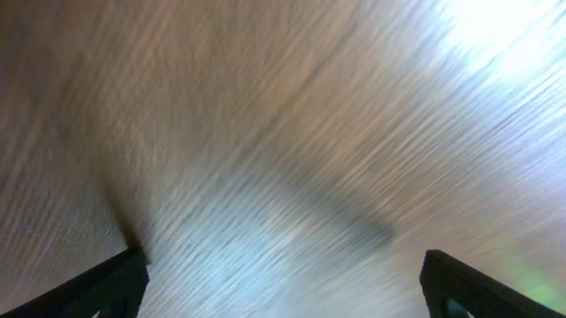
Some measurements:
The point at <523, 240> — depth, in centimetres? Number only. 11.5
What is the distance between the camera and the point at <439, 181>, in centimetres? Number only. 9.3
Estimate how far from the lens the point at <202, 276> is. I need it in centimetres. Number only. 10.8
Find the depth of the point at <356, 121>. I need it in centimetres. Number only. 7.8
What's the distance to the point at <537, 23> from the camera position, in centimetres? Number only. 6.8
